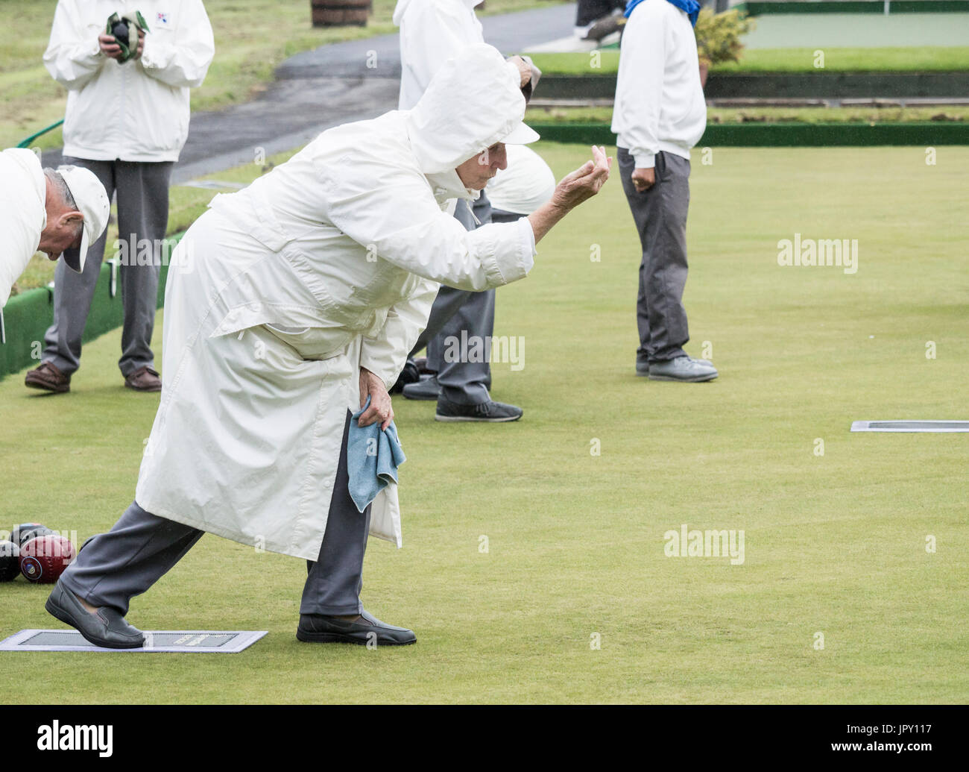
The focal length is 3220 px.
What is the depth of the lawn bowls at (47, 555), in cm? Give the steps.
Edges: (19, 555), (74, 555)
Actual span ≈ 16.3 cm
Span in pixels = 74 − 19 = 55 px
Distance from the camera = focal length × actual span ÷ span in pixels = 3220 × 16.3 ÷ 55 = 954.3 cm
